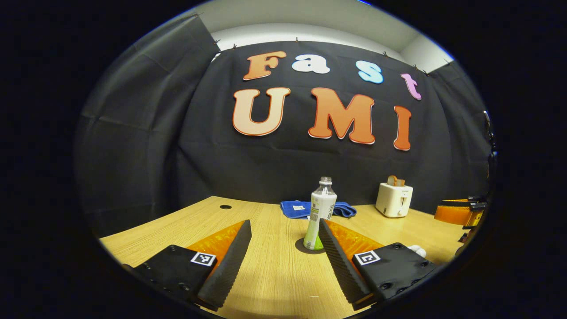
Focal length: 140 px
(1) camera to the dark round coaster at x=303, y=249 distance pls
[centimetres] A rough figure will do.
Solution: about 27 cm
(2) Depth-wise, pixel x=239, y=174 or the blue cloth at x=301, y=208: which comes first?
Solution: the blue cloth at x=301, y=208
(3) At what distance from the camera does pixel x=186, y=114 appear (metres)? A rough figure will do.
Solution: about 0.64 m
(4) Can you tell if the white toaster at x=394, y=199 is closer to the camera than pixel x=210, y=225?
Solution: no
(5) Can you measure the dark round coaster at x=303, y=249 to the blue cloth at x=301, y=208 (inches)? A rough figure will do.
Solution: about 11 in
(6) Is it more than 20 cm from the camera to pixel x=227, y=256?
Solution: no
